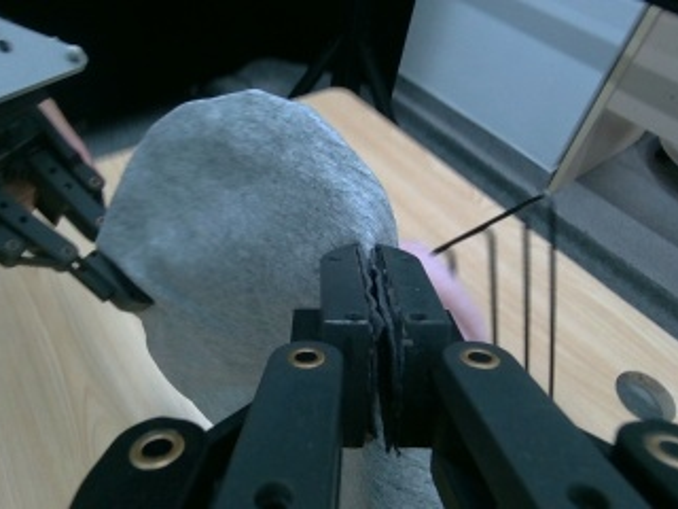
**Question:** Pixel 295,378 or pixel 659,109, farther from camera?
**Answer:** pixel 659,109

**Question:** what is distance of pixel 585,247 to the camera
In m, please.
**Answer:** 1.37 metres

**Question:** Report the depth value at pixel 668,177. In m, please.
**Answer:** 1.64 metres

